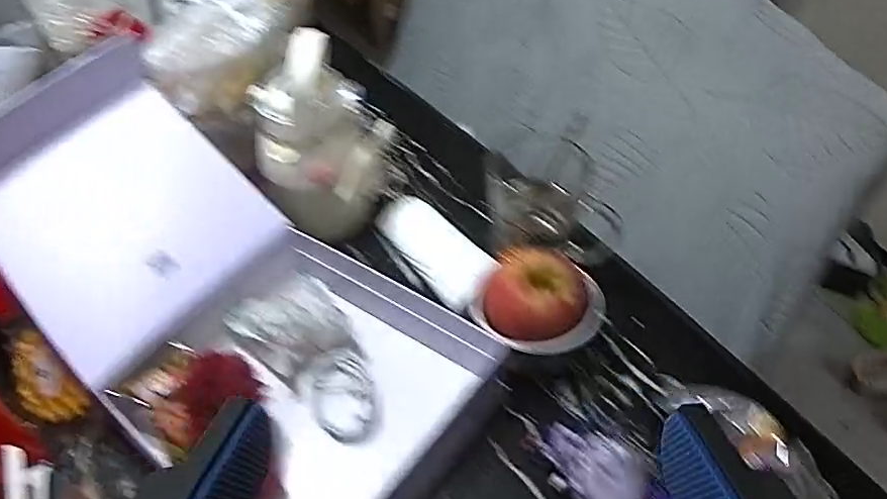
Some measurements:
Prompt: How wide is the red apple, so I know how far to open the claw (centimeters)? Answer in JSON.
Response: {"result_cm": 7.7}

